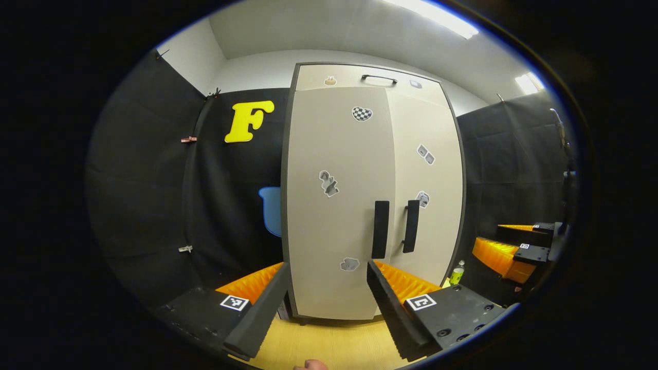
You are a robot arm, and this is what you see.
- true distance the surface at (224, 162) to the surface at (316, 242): 81.5 cm
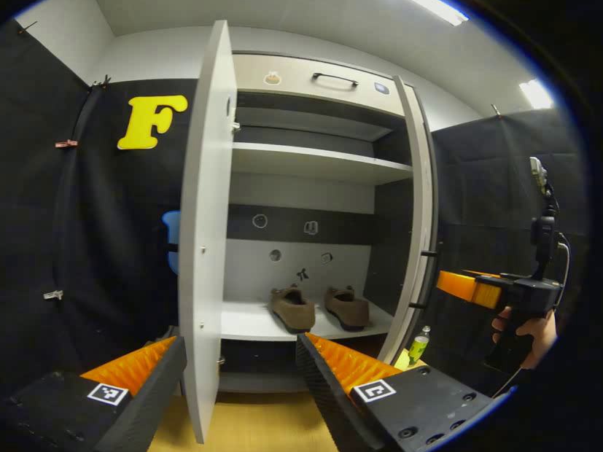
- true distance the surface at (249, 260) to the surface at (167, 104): 89.9 cm
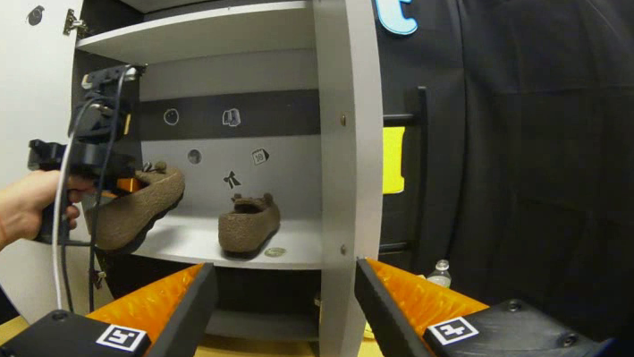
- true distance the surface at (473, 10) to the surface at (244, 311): 136.7 cm
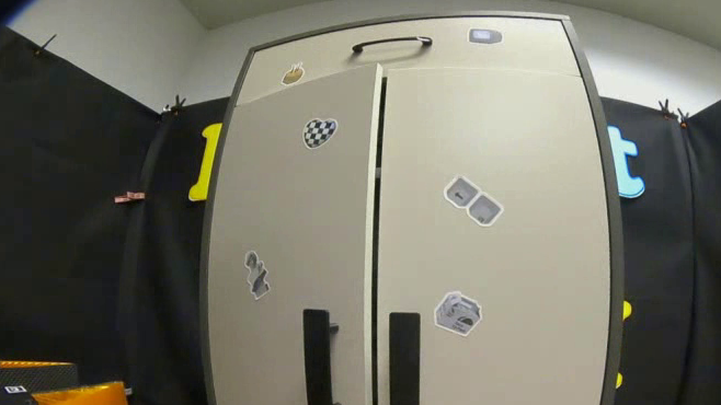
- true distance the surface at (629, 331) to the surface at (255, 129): 107.3 cm
